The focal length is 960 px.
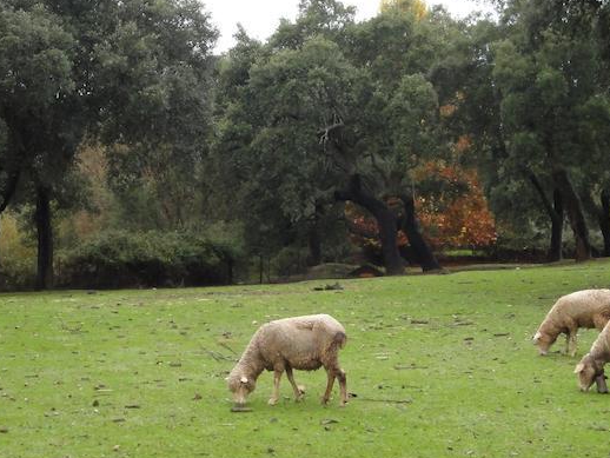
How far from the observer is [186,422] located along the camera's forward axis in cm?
1166

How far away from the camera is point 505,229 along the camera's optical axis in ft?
190

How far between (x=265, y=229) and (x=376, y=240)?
9.02m

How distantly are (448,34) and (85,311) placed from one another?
30.8 m

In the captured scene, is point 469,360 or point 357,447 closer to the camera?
point 357,447

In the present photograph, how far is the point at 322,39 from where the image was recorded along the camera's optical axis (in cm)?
4344

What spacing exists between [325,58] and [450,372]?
96.8 ft

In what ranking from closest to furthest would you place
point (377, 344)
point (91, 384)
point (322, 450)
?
point (322, 450) < point (91, 384) < point (377, 344)

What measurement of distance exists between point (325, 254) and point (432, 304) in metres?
26.3

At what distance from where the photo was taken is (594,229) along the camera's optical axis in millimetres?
63299

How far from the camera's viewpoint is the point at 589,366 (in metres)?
13.3

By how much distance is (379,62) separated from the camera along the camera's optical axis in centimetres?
4626

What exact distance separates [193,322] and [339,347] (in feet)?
34.7

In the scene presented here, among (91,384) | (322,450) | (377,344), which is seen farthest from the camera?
(377,344)

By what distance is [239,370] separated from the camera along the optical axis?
496 inches

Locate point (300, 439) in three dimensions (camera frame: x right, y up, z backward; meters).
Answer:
(-0.05, -2.35, -10.81)

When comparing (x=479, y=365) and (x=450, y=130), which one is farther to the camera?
(x=450, y=130)

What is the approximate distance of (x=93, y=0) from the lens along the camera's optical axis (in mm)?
36074

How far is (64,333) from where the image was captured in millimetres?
20463

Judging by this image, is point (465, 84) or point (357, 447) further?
point (465, 84)

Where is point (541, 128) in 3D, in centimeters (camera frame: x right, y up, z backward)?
(1078, 459, -4419)

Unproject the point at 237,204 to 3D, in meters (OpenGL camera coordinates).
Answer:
(-3.42, 1.25, -48.23)

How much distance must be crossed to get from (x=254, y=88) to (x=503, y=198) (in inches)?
586
